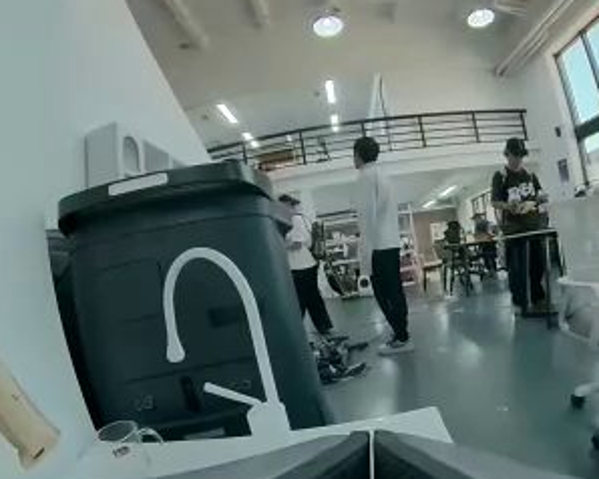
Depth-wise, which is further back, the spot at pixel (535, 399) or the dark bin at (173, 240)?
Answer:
The spot at pixel (535, 399), by depth.
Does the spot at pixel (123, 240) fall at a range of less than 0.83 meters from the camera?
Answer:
Yep.
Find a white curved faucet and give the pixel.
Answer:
(262, 351)
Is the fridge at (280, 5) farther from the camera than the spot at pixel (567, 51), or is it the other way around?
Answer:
There isn't a fridge in this view.
